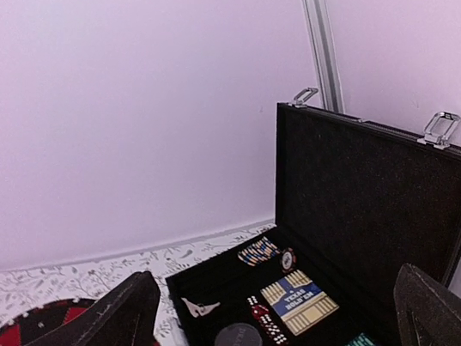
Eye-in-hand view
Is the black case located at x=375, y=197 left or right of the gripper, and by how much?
right: 10.7 cm
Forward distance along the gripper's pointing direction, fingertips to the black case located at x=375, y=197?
17.0 cm
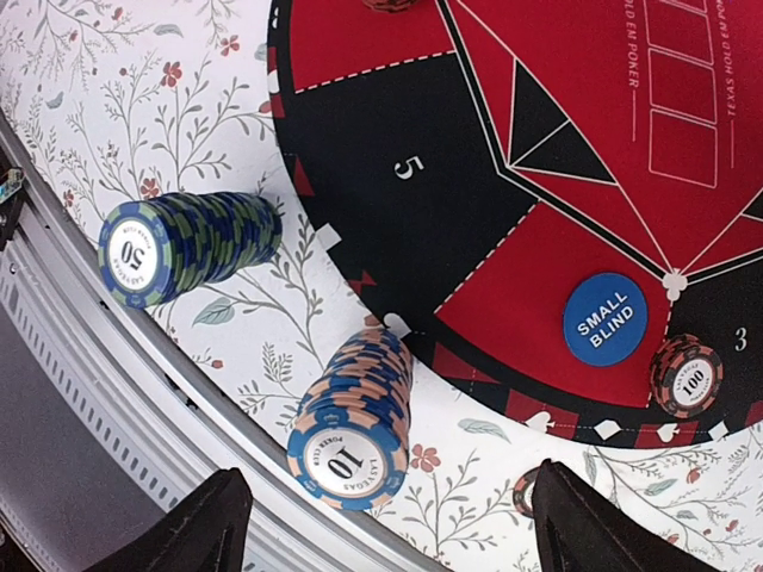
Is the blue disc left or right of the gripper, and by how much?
right: 11.1 cm
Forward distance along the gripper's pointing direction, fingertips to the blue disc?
9.8 cm
